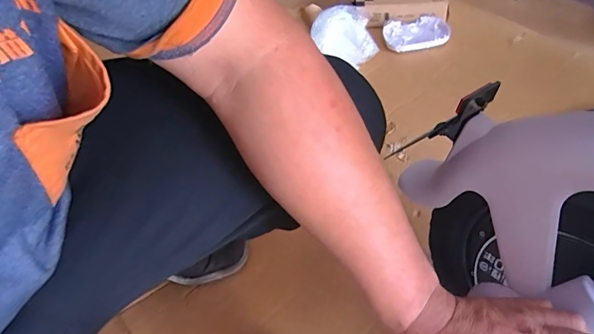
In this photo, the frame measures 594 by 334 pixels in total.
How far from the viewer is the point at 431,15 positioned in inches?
41.06

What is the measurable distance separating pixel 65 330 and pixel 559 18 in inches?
52.25

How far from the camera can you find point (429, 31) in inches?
40.16

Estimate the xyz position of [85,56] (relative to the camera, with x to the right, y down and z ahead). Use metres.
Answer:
(-0.129, -0.069, 0.280)

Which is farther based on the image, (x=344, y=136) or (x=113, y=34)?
(x=344, y=136)

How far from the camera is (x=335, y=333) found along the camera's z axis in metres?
0.613

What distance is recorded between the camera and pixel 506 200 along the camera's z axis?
38.9 cm

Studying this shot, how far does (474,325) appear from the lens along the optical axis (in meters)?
0.297

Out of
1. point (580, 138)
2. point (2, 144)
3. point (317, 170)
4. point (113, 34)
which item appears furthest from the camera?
point (580, 138)

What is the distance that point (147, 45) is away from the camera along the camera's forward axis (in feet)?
0.875

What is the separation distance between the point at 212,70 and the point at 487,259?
0.366 metres

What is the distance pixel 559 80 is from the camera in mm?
900

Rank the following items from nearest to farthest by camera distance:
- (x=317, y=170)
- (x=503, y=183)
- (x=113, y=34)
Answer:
(x=113, y=34), (x=317, y=170), (x=503, y=183)

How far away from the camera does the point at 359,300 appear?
25.61 inches

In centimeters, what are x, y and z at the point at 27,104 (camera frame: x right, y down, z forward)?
(-15.3, -3.6, 26.6)

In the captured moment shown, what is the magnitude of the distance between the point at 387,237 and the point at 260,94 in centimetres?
14.2

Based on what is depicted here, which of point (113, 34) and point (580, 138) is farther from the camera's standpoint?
point (580, 138)

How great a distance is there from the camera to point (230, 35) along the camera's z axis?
11.07 inches

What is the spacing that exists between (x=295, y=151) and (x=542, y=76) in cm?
87.3

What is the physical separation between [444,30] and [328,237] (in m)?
0.864

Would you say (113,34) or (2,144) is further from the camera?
(113,34)

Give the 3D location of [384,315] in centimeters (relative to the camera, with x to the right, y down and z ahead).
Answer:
(6.9, 11.6, 31.3)

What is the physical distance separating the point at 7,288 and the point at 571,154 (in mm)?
436
